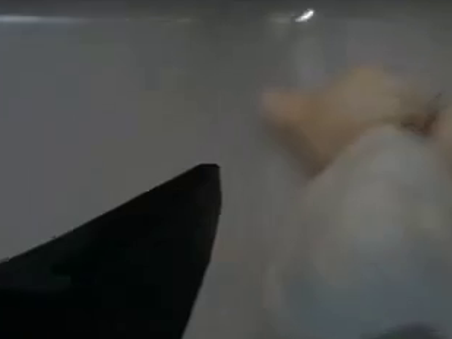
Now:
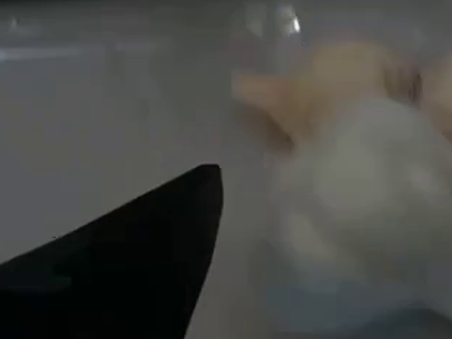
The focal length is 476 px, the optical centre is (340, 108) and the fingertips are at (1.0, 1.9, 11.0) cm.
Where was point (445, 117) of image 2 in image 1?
out of view
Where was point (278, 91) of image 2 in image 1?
[300, 108]
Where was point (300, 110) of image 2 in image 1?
[320, 132]
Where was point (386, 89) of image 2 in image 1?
[402, 120]
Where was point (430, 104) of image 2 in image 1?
[442, 139]
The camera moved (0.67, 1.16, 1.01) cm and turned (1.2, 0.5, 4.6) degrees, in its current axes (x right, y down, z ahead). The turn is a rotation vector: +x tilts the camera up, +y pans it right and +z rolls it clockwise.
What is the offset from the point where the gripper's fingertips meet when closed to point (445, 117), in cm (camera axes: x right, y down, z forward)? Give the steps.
Match in image 1: out of view, so can't triangulate
Depth by eye ≈ 14.3 cm
Right of the camera = (x - centre x) * depth / focal length = (445 - 340) * 14.3 / 476 = 3.2 cm
Down from the camera = (y - centre y) * depth / focal length = (117 - 108) * 14.3 / 476 = 0.3 cm
From the fingertips = (right, down, depth) - fingertips = (3.2, 0.3, 14.3) - (1.0, 1.9, 11.0) = (2.2, -1.6, 3.3) cm
Between the fingers? no
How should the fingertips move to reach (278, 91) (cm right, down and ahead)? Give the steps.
Match in image 1: (300, 108)
Lens distortion: small
Without the rotation = (300, 108) rotated by (-1.2, -0.5, -4.6) degrees = (296, 121)
Parallax in y = 121 - 91 = 30 px
Pixels from centre = 121 - 108 = 13 px
Depth = (focal length * move down - pixels from centre * move ahead) / parallax = (476 * 1.16 - 13 * 1.01) / 30 = (552.16 - 13.13) / 30 = 539.03 / 30 = 18.0 cm
Right of the camera = (x - centre x) * depth / focal length = (278 - 340) * 18.0 / 476 = -2.3 cm
Down from the camera = (y - centre y) * depth / focal length = (91 - 108) * 18.0 / 476 = -0.6 cm
From the fingertips = (right, down, depth) - fingertips = (-2.3, -0.6, 18.0) - (1.0, 1.9, 11.0) = (-3.3, -2.5, 7.0) cm
Between the fingers? no
